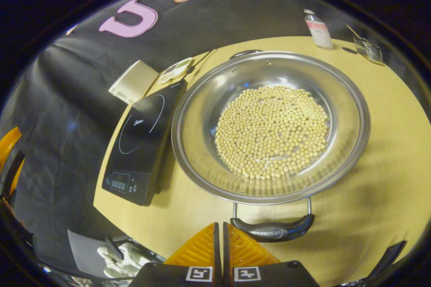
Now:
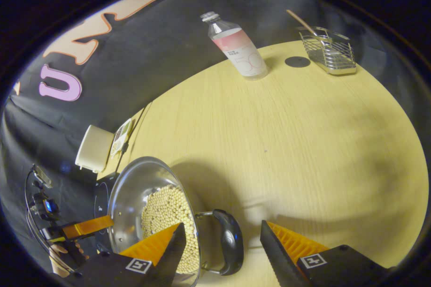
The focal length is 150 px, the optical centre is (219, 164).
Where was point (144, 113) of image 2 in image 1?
[209, 55]
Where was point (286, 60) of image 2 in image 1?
[342, 47]
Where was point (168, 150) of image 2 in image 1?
hidden
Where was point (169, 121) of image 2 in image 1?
hidden
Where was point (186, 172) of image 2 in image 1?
hidden
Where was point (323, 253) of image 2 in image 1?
on the gripper
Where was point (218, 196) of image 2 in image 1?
hidden
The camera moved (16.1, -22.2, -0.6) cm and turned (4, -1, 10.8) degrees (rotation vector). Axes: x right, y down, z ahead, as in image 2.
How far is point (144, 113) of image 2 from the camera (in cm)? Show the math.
Match in image 1: (209, 55)
Lens distortion: too large to triangulate
Depth ≈ 48.4 cm
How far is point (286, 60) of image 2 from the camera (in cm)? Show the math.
Match in image 1: (342, 47)
Lens distortion: too large to triangulate
Depth ≈ 22.1 cm
